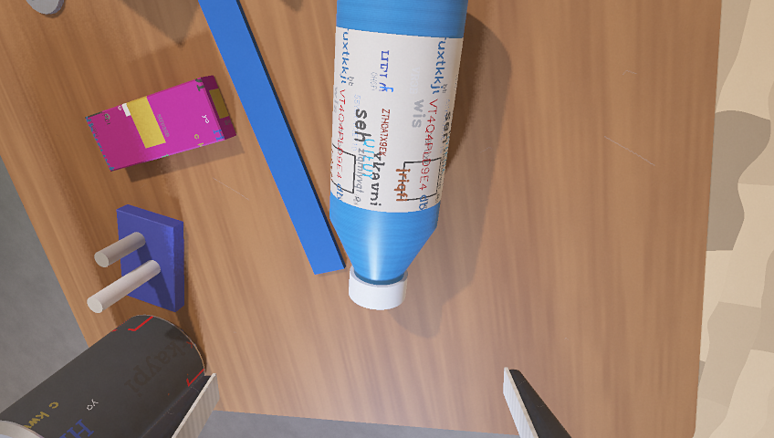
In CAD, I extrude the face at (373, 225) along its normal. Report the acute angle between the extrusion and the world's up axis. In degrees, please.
6
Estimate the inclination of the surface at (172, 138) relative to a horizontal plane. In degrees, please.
0
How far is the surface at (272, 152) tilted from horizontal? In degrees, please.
0
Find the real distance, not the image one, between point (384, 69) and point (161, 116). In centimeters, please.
15
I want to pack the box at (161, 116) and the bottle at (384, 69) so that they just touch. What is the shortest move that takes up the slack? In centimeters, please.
7
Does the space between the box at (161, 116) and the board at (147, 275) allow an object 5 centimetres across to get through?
nope
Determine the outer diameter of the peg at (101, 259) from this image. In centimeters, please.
1
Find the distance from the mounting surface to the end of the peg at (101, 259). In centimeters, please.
3
